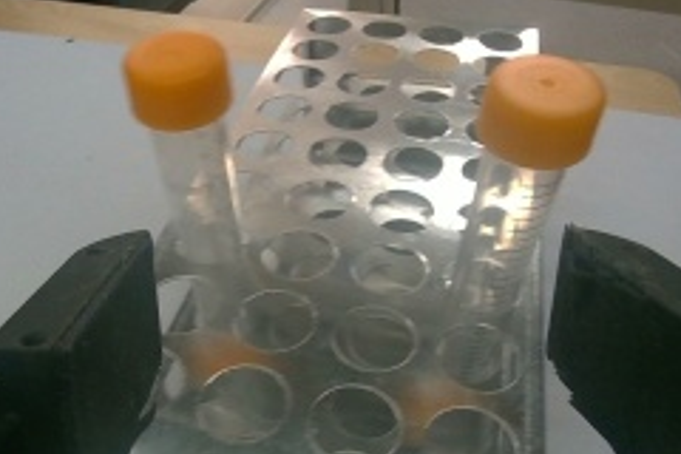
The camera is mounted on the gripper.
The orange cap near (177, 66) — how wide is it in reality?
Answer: About 0.020 m across.
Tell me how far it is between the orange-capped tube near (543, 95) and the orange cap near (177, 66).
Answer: Straight line: 0.069 m.
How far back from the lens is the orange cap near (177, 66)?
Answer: That's 0.120 m.
